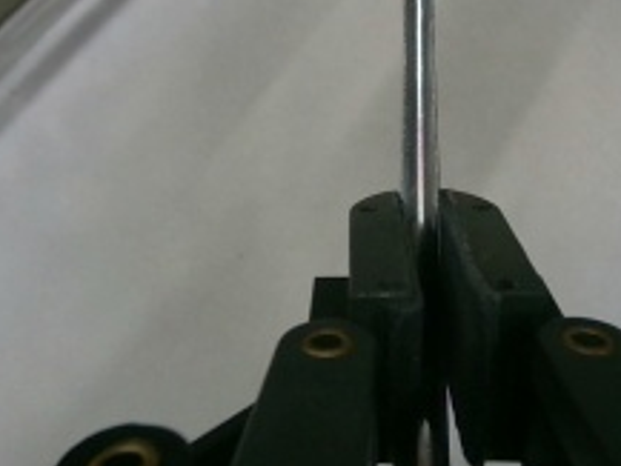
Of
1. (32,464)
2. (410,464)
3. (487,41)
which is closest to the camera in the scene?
(410,464)

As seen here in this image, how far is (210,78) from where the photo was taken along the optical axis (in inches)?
7.47

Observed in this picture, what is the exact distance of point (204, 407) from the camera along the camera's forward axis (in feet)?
0.53

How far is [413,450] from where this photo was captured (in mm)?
80

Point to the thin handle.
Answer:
[419, 72]

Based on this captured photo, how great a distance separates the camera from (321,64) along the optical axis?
7.43 inches

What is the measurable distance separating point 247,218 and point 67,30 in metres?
0.09

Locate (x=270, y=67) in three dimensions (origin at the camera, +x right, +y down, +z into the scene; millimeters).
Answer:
(-12, -51, 190)

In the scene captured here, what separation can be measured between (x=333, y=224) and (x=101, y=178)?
6.7cm

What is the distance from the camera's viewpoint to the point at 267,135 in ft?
0.60

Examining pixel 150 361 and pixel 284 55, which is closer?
pixel 150 361

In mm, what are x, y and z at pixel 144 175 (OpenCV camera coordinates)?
(-47, -17, 181)

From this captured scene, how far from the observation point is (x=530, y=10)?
19.0 centimetres

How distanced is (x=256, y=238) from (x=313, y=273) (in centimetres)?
1.9

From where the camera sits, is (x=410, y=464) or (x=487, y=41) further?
(x=487, y=41)

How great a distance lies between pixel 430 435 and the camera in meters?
0.08

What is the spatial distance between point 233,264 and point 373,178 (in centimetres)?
4.6

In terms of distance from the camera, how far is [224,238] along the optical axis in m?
0.17
